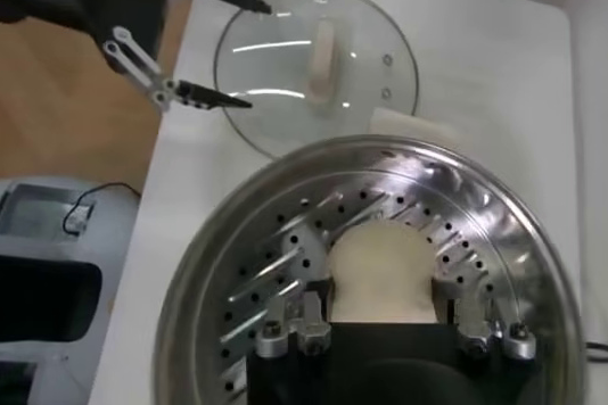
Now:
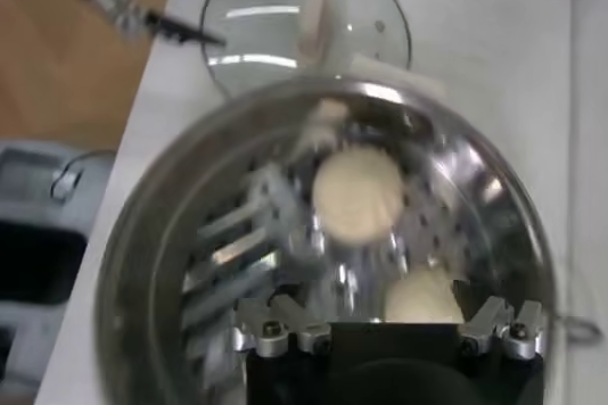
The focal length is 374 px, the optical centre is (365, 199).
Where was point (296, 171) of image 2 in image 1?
[323, 220]
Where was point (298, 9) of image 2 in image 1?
[308, 45]
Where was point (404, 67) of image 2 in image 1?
[413, 98]
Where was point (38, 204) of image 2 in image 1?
[51, 239]
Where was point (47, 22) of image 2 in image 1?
[50, 55]
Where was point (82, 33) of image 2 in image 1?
[85, 64]
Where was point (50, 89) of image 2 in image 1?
[56, 121]
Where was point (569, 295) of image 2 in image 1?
[584, 313]
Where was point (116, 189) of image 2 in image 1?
[141, 235]
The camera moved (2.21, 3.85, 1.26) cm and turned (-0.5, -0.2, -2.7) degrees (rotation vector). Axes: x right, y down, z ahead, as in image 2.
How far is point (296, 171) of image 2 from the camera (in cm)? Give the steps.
In image 1: (323, 220)
Lens distortion: small
Corrected for the turn = (323, 220) rotated by (0.5, 0.2, 2.7) degrees = (323, 215)
Parallax in y = 215 - 171 = 44 px
Pixels from centre = 215 - 199 = 16 px
Depth = (focal length * move down - pixels from centre * move ahead) / parallax = (374 * 3.85 - 16 * 1.26) / 44 = (1439.9 - 20.16) / 44 = 1419.74 / 44 = 32.3 cm
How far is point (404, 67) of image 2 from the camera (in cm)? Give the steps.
In image 1: (413, 98)
Lens distortion: small
Corrected for the turn = (413, 98) rotated by (0.5, 0.2, 2.7) degrees = (419, 97)
Parallax in y = 97 - 67 = 30 px
Pixels from centre = 97 - 199 = -102 px
Depth = (focal length * move down - pixels from centre * move ahead) / parallax = (374 * 3.85 - (-102) * 1.26) / 30 = (1439.9 - (-128.52)) / 30 = 1568.42 / 30 = 52.3 cm
